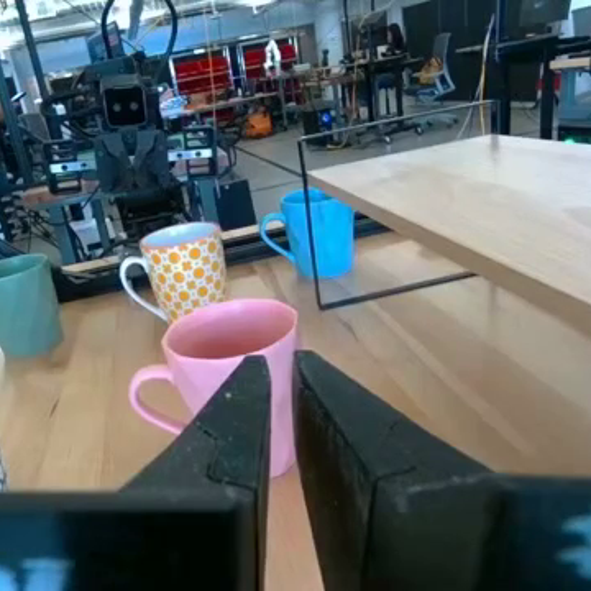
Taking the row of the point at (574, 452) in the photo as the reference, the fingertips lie above it.
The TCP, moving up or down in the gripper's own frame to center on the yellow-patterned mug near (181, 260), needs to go 10 cm down.
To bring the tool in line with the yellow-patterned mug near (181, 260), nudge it left.
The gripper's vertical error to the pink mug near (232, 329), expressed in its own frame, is 9 cm down.
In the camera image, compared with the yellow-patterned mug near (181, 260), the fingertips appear lower.
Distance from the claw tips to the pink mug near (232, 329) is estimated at 24 cm.
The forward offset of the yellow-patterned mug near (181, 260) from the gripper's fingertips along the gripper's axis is 41 cm.
